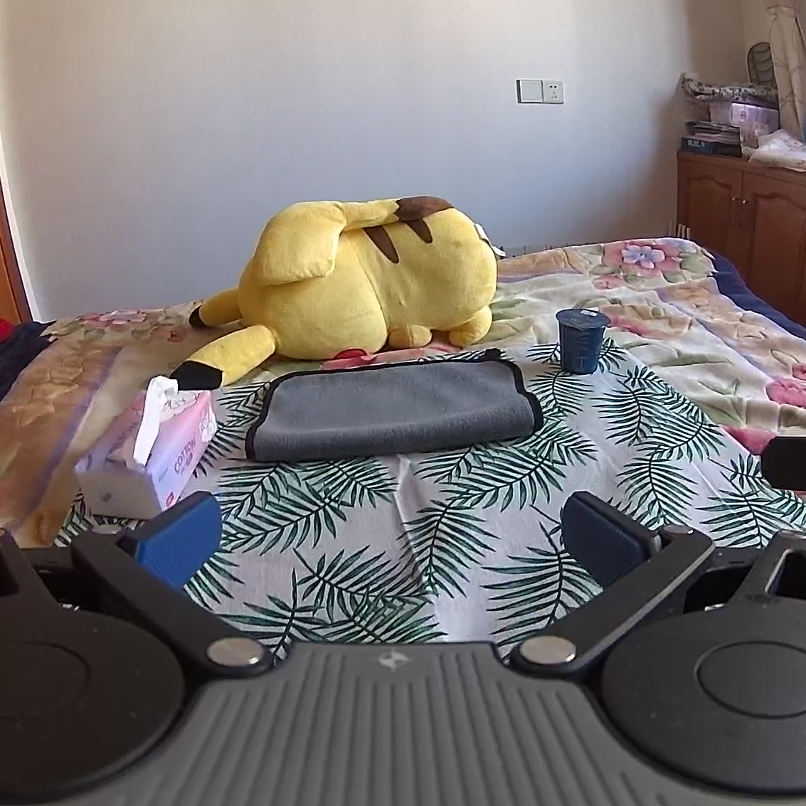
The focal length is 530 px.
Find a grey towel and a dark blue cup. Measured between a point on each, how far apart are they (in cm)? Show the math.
Grey towel: pixel (395, 408), depth ≈ 58.0 cm
Dark blue cup: pixel (581, 341), depth ≈ 61.9 cm
Difference in the image plane ≈ 24.0 cm
Depth difference = 61.9 − 58.0 = 3.9 cm
Distance = √(difference in the image plane² + depth difference²) = √(24.0² + 3.9²) = 24.3 cm
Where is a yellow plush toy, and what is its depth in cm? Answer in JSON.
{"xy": [377, 280], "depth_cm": 76.3}
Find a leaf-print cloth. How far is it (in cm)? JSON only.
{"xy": [391, 522], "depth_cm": 42.8}
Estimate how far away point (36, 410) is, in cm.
61.1
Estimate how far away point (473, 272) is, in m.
0.768
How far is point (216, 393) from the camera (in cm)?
65.8
